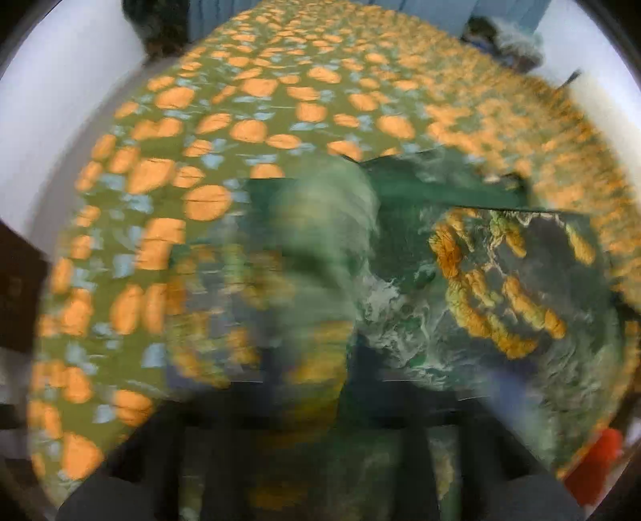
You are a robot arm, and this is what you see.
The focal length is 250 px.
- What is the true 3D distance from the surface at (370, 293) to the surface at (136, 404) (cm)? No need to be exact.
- Just about 20cm.
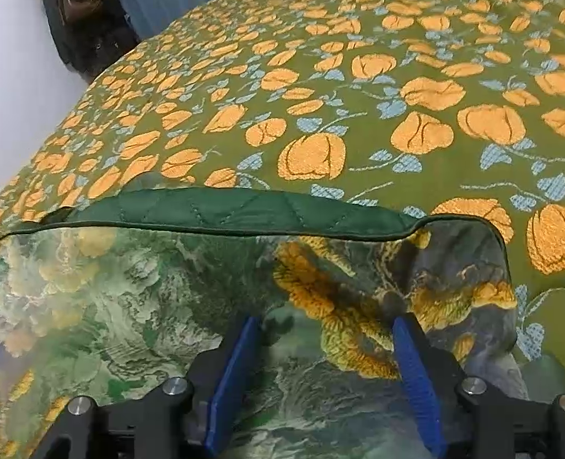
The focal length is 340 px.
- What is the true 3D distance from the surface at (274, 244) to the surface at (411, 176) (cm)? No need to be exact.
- Just about 10cm.
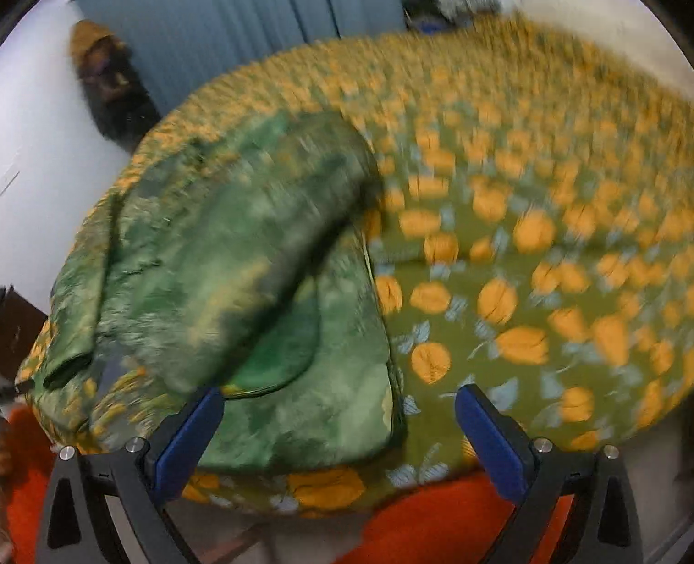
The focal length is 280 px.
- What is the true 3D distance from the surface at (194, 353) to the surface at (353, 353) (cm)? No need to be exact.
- Just about 11cm.
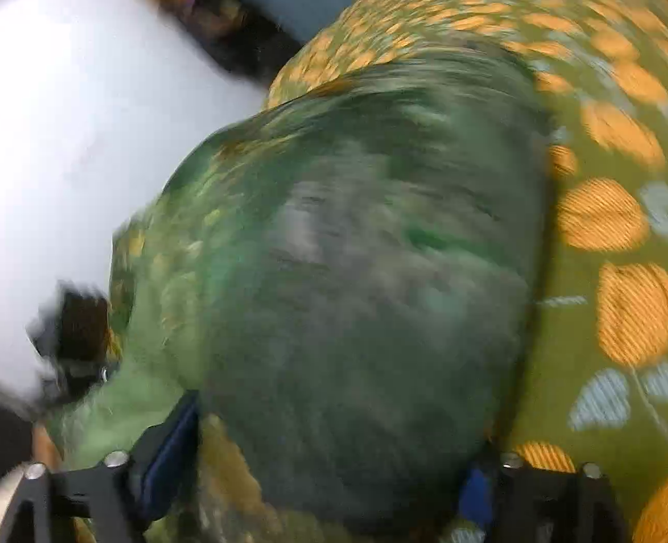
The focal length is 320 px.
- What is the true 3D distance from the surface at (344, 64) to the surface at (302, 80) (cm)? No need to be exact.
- Just about 12cm.
